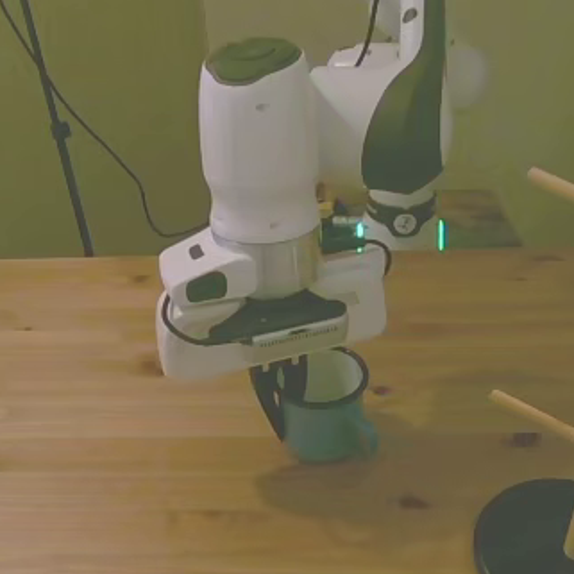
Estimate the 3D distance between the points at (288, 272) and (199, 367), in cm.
11.6
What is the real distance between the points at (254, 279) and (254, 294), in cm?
1.3
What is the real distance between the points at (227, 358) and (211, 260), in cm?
9.5
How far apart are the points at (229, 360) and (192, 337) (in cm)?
4.1
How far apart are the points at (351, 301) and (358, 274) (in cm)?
2.7
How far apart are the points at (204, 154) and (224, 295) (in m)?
0.11
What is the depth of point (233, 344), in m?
0.58
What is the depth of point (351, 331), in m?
0.61
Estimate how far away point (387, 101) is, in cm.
52.5
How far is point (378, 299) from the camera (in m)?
0.60
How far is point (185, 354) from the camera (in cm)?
56.9
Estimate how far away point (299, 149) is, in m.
0.49
